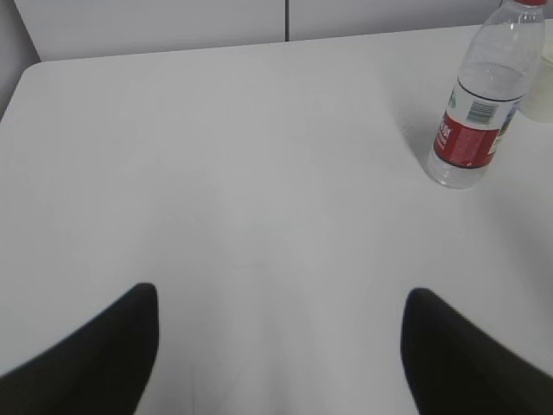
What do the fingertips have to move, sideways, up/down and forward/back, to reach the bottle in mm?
Move 186 millimeters to the right, 44 millimeters up and 279 millimeters forward.

